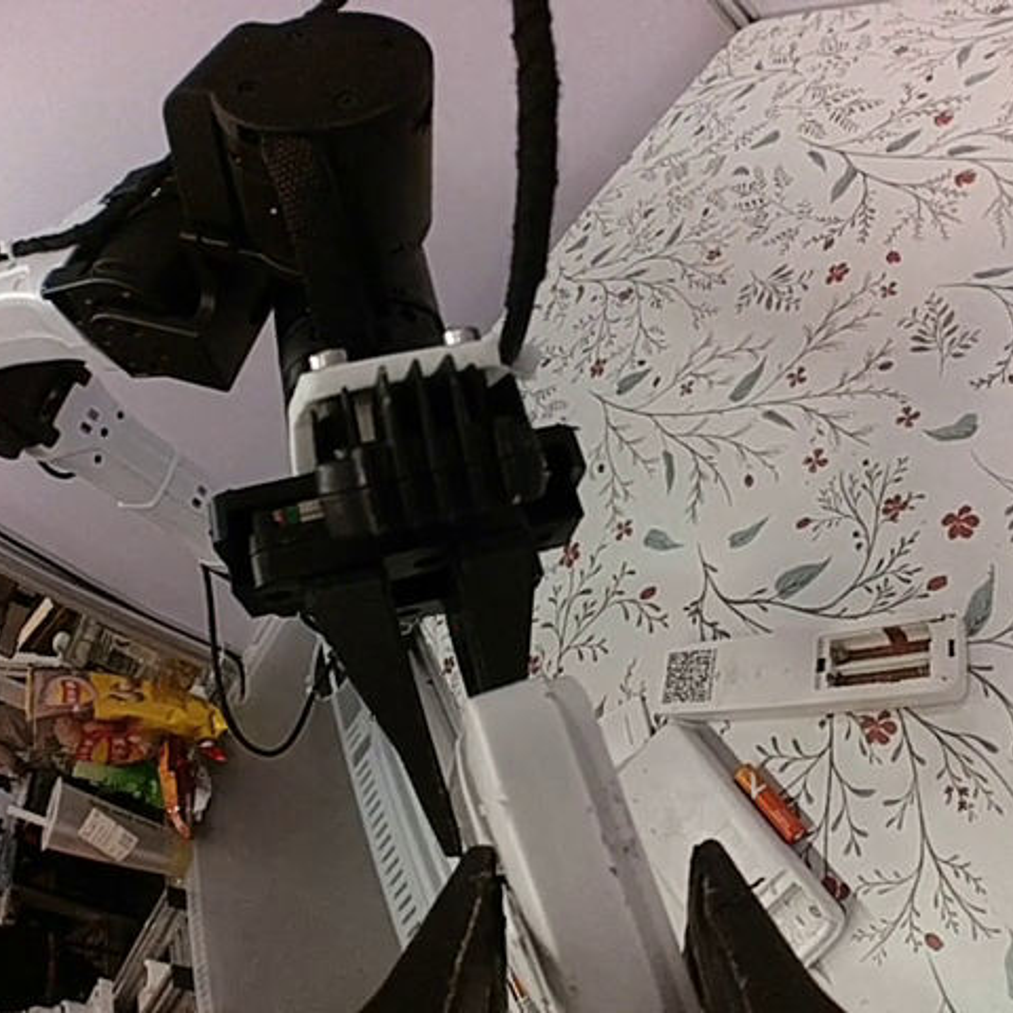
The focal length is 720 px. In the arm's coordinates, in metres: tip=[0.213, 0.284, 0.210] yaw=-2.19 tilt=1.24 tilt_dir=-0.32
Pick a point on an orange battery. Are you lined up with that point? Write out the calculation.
Orange battery: pixel (754, 781)
Where the gripper would land if it went straight down: (969, 901)
Error right in the picture ≈ -0.081 m
Error up in the picture ≈ 0.072 m
Picture right, in the arm's axes = (cos(yaw), sin(yaw)) = (cos(-2.19), sin(-2.19)) = (-0.580, -0.814)
Picture up, in the arm's axes = (-sin(yaw), cos(yaw)) = (0.814, -0.580)
Move = error right * picture right + error up * picture up = -0.081 * (-0.580, -0.814) + 0.072 * (0.814, -0.580) = (0.106, 0.024) m
Goal = tip + move = (0.213, 0.284) + (0.106, 0.024) = (0.319, 0.308) m
Length of the move = sqrt(0.106^2 + 0.024^2) = 0.109 m
Lined up (within 0.02 m)? 0.109 >= 0.02, so no
